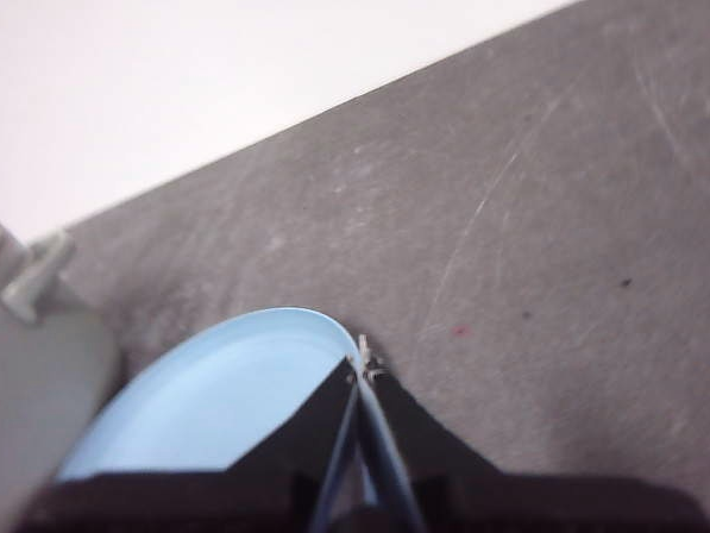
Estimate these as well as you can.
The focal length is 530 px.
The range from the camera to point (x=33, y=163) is 83.9 centimetres.
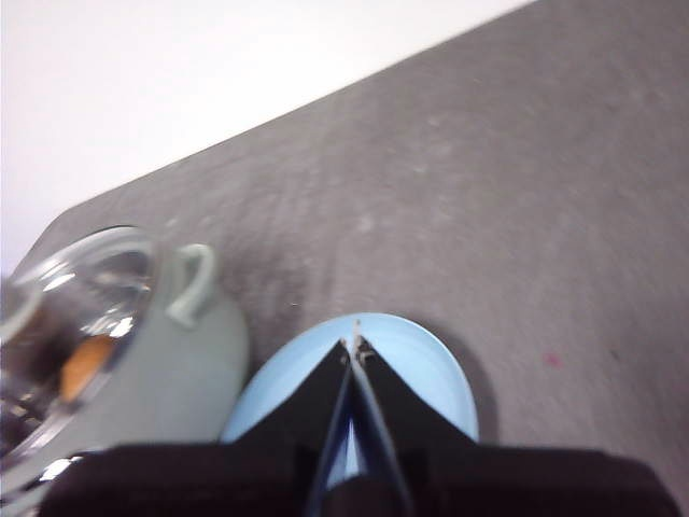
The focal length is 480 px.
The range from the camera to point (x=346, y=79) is 76.4 centimetres.
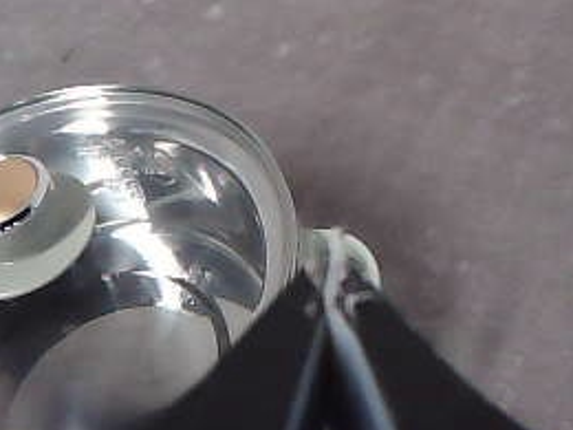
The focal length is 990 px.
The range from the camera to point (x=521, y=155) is 63.0 centimetres.
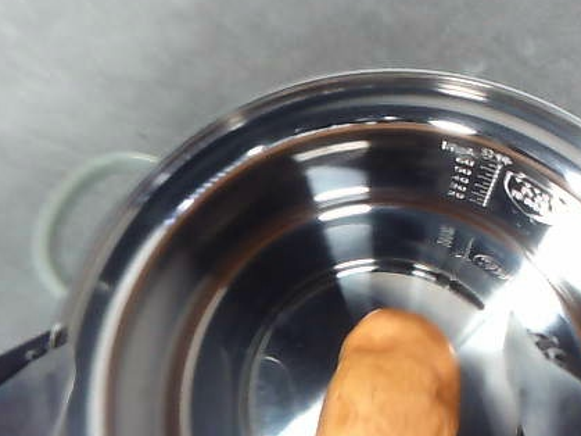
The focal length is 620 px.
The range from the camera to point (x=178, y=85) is 42.6 centimetres.
